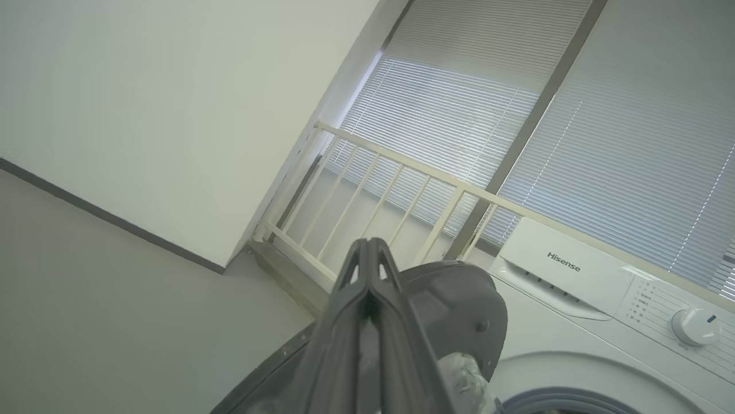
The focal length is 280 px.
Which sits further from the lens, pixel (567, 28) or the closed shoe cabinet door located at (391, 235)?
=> No closed shoe cabinet door in view, so I can't say.
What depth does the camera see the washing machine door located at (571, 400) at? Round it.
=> Roughly 0.45 metres from the viewpoint.
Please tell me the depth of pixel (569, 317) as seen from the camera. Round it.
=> About 0.47 metres.
